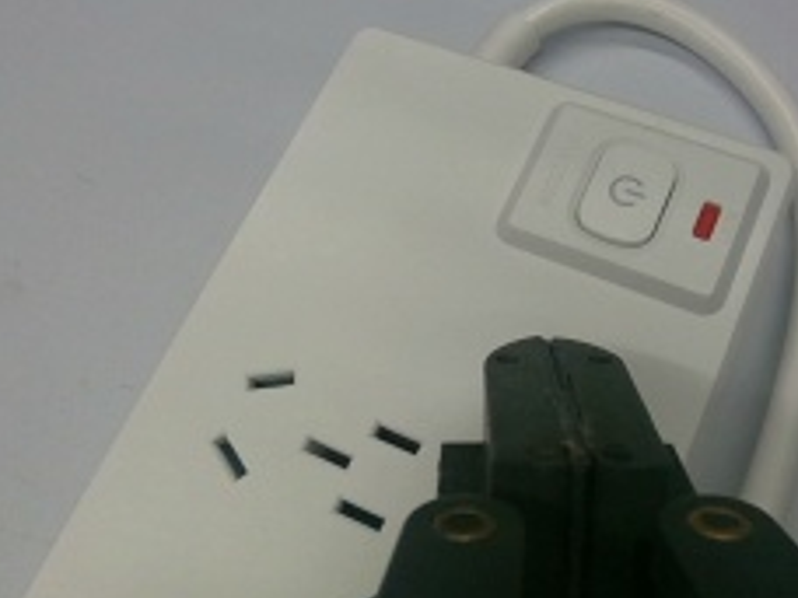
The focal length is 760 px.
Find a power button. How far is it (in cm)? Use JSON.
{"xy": [628, 187], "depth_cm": 12.4}
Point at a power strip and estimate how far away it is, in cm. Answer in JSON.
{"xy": [491, 211], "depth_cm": 12.7}
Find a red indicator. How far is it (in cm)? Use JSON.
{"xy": [708, 222], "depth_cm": 12.1}
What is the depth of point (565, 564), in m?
0.076
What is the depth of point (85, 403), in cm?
15.2
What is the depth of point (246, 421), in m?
0.121
